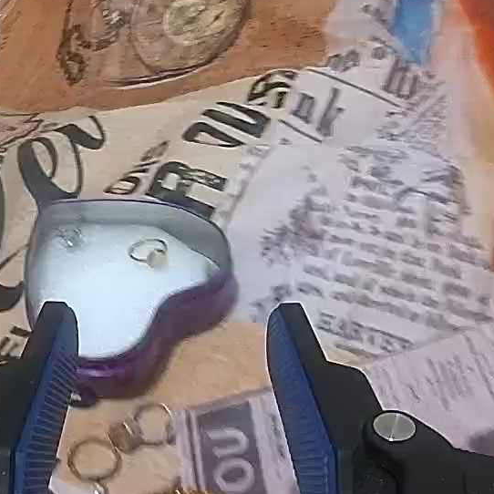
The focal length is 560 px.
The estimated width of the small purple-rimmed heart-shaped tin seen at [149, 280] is ten centimetres.
